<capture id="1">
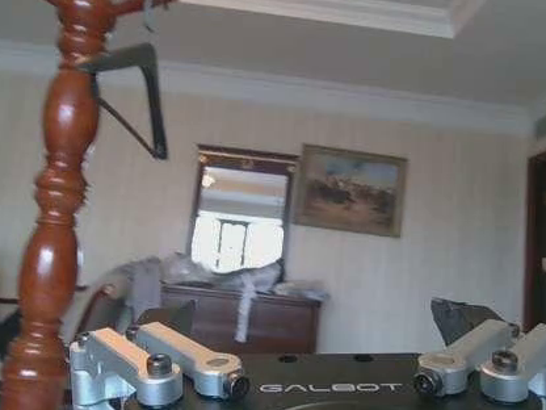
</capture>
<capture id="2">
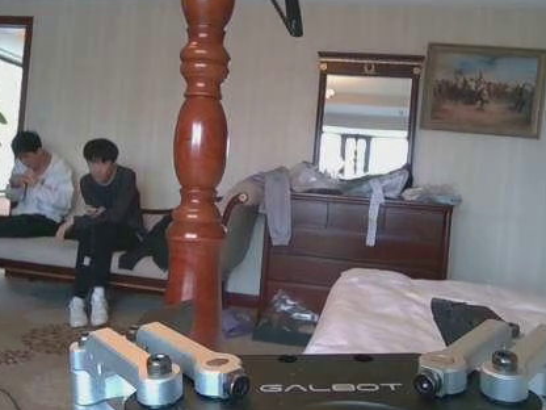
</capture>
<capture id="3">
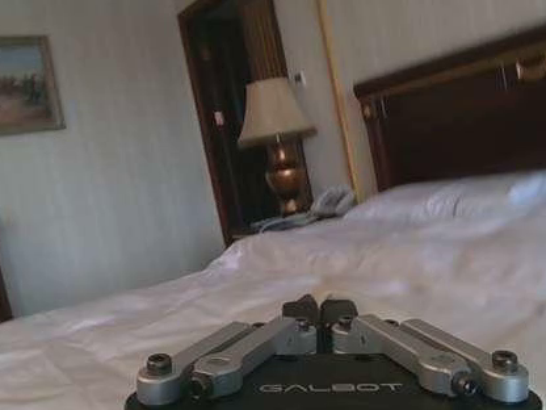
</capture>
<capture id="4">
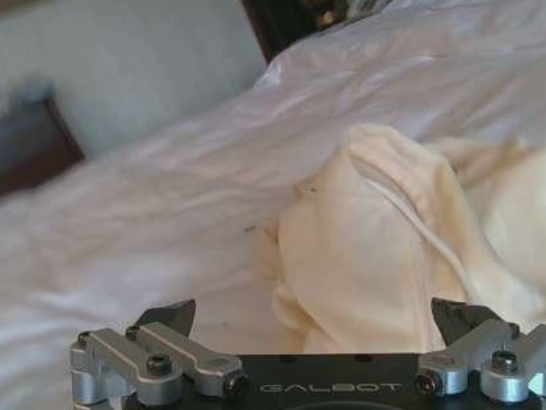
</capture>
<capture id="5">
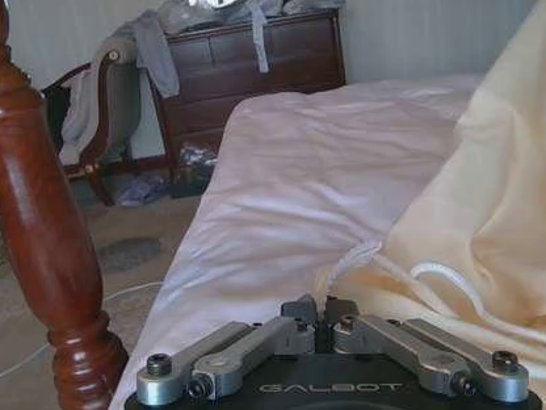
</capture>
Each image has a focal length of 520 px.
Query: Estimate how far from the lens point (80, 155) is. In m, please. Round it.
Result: I'd say 2.9 m.
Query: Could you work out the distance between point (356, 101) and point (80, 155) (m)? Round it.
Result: It comes to 2.0 m.
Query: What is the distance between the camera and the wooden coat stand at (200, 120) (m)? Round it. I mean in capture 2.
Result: 0.7 m or so.
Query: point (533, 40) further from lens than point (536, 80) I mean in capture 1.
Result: No
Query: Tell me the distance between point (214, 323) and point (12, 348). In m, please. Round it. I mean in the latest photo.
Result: About 1.5 m.
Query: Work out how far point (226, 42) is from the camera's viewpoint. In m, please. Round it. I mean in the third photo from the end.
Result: The depth is 3.8 m.
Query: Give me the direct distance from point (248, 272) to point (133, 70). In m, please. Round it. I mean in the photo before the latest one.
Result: It's about 3.3 m.
